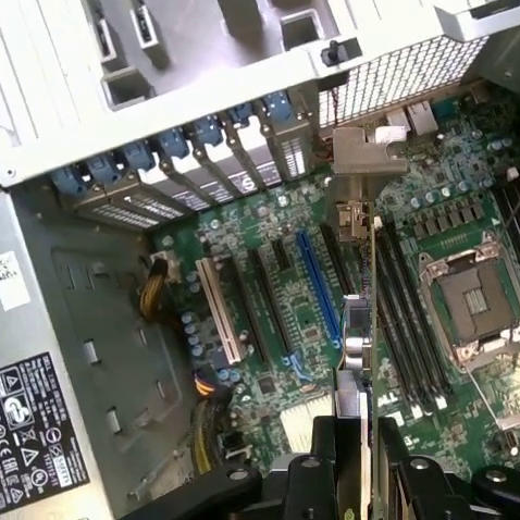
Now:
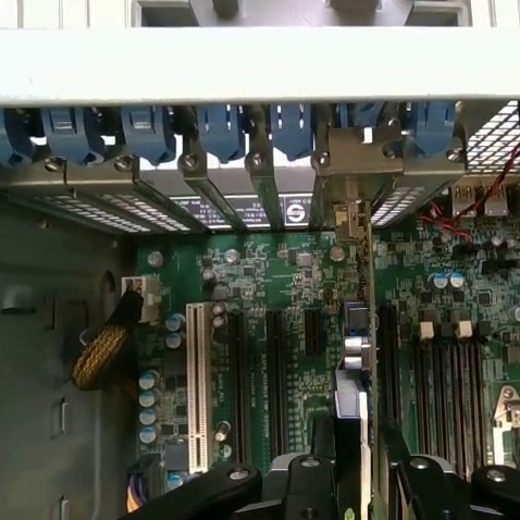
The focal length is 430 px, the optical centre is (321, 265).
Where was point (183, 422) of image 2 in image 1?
[217, 338]
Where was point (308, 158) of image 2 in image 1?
[224, 143]
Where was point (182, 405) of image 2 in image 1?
[213, 328]
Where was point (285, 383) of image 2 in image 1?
[275, 294]
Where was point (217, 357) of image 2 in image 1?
[226, 291]
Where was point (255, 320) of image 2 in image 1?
[243, 260]
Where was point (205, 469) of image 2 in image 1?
[238, 360]
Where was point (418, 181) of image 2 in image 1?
[288, 136]
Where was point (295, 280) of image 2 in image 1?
[261, 226]
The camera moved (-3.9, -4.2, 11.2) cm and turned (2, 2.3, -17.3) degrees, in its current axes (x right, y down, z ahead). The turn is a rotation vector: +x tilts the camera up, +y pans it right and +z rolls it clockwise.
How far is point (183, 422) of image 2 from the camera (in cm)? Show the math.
Same point in image 1: (217, 338)
Lens distortion: small
With the camera's turn undone = (217, 338) rotated by (-2, -2.3, 17.3) degrees = (179, 317)
Parallax in y = 317 − 422 = -105 px
Pixels from centre = 317 − 265 = 52 px
Depth = (focal length × move down − pixels from centre × move ahead) ÷ parallax = (430 × (-4.2) − 52 × 11.2) ÷ (-105) = (-1806 − 582.4) ÷ (-105) = -2388.4 ÷ (-105) = 22.7 cm
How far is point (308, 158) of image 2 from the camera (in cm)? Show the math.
Same point in image 1: (224, 143)
Lens distortion: small
With the camera's turn undone = (224, 143) rotated by (-2, -2.3, 17.3) degrees = (246, 132)
Parallax in x = 246 − 308 = -62 px
Pixels from centre = 246 − 321 = -75 px
Depth = (focal length × move right − pixels from centre × move ahead) ÷ parallax = (430 × (-3.9) − (-75) × 11.2) ÷ (-62) = (-1677 − (-840)) ÷ (-62) = -837 ÷ (-62) = 13.5 cm
